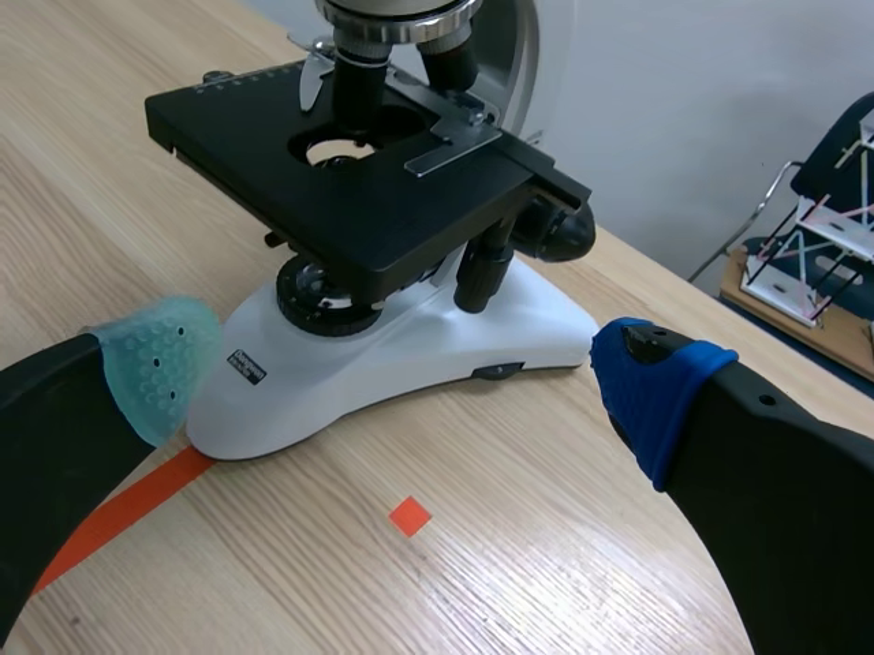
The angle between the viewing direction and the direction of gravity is 44°.
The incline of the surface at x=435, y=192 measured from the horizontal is 1°.
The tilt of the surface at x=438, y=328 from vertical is 52°.
